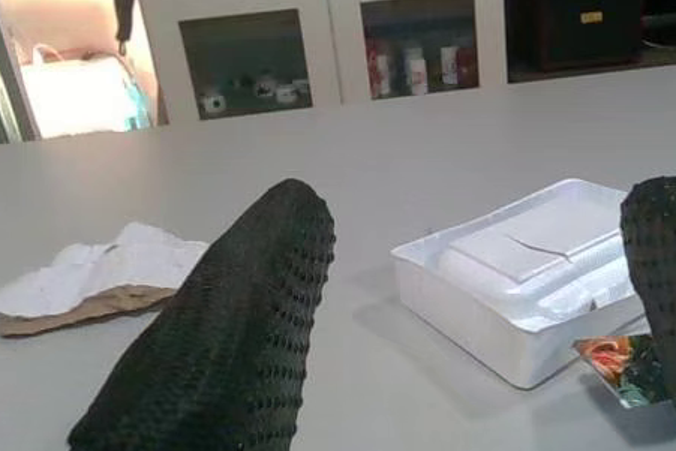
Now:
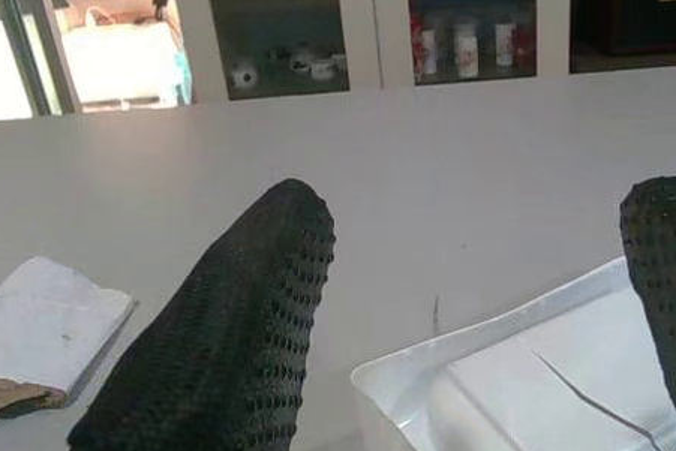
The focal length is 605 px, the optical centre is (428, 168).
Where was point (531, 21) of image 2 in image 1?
[472, 44]
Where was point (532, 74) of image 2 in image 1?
[476, 86]
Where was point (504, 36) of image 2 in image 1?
[449, 57]
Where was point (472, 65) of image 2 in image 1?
[423, 83]
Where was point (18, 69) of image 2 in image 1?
out of view
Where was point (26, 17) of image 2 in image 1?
out of view
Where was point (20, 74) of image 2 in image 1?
out of view
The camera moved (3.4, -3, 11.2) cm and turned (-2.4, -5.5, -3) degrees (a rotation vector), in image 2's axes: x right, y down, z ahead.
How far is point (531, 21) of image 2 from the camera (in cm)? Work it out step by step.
Same point in image 1: (472, 44)
Lens distortion: small
Corrected for the turn = (472, 44) rotated by (2.4, 5.5, 3) degrees = (539, 20)
Parallax in x = 539 - 531 = 8 px, too small to triangulate
Depth ≈ 104.6 cm
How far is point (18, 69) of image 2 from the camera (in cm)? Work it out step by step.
Same point in image 1: out of view, so can't triangulate
Depth ≈ 126.4 cm
